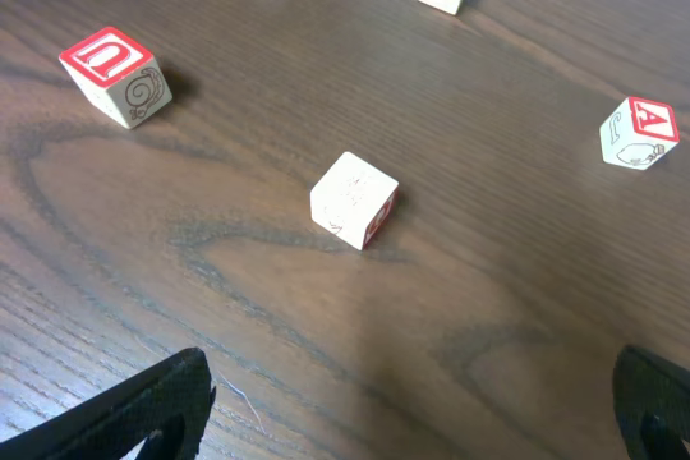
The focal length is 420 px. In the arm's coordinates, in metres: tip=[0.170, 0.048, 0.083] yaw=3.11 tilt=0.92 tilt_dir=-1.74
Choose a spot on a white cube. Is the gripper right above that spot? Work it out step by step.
White cube: pixel (111, 68)
Where the gripper would land: (368, 409)
Offset right in the picture: about -0.132 m
Offset up in the picture: about 0.143 m
Picture right, in the arm's axes = (cos(yaw), sin(yaw)) = (cos(3.11), sin(3.11)) = (-1.000, 0.032)
Picture up, in the arm's axes = (-sin(yaw), cos(yaw)) = (-0.032, -1.000)
Move = offset right * picture right + offset up * picture up = -0.132 * (-1.000, 0.032) + 0.143 * (-0.032, -1.000) = (0.127, -0.147) m
New position = tip + move = (0.170, 0.048) + (0.127, -0.147) = (0.297, -0.099) m
Distance to move = sqrt(0.127^2 + (-0.147)^2) = 0.194 m
Lined up (within 0.02 m)? 0.194 >= 0.02, so no
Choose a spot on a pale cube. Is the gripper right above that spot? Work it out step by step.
Pale cube: pixel (640, 132)
Where the gripper would land: (368, 409)
Offset right in the picture: about 0.148 m
Offset up in the picture: about 0.147 m
Picture right, in the arm's axes = (cos(yaw), sin(yaw)) = (cos(3.11), sin(3.11)) = (-1.000, 0.032)
Picture up, in the arm's axes = (-sin(yaw), cos(yaw)) = (-0.032, -1.000)
Move = offset right * picture right + offset up * picture up = 0.148 * (-1.000, 0.032) + 0.147 * (-0.032, -1.000) = (-0.153, -0.142) m
New position = tip + move = (0.170, 0.048) + (-0.153, -0.142) = (0.017, -0.094) m
Distance to move = sqrt((-0.153)^2 + (-0.142)^2) = 0.209 m
Lined up (within 0.02 m)? 0.209 >= 0.02, so no
